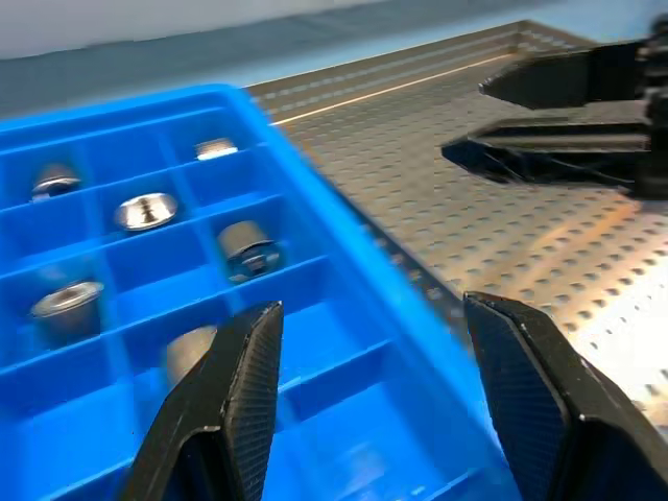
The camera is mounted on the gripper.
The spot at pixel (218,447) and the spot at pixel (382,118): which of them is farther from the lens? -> The spot at pixel (382,118).
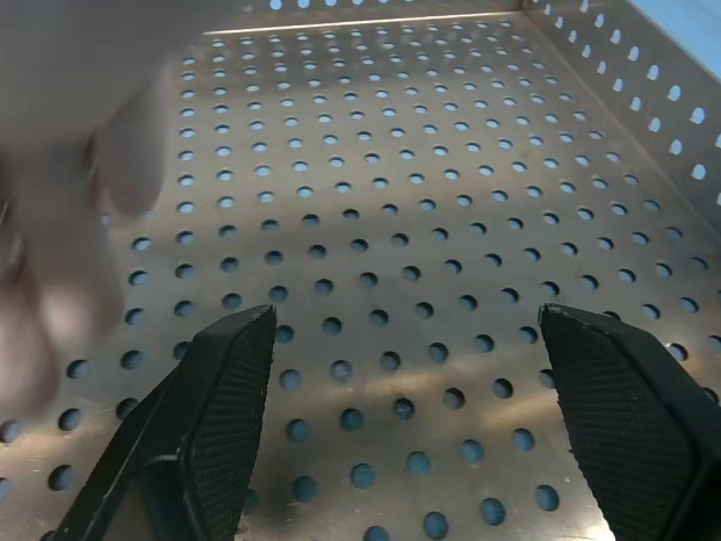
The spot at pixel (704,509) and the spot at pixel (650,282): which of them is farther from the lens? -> The spot at pixel (650,282).
